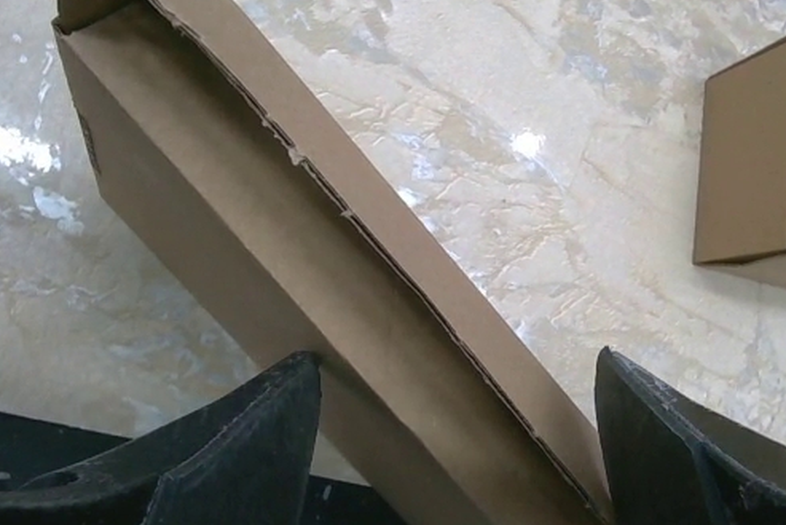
> Does going left move the gripper away from the box located at (220, 158)? Format: JSON
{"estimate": false}
> After a forward step of 40 millimetres, would the gripper's fingertips sit short of the box located at (220, 158)? Format: JSON
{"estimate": false}
